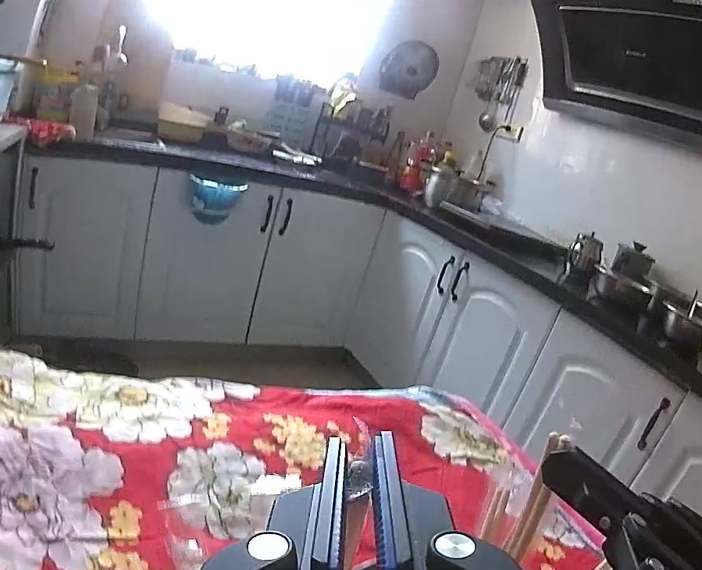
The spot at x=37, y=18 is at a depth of 117 cm.
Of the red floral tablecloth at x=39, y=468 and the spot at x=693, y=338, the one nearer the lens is the red floral tablecloth at x=39, y=468.
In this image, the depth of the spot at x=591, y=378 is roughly 101 cm.
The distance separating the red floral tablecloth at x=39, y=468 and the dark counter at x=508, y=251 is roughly 125 cm.
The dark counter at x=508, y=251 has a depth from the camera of 132 cm.
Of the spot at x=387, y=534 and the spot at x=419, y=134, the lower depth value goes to the spot at x=387, y=534.
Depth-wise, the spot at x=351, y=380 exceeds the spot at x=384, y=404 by 116 cm.
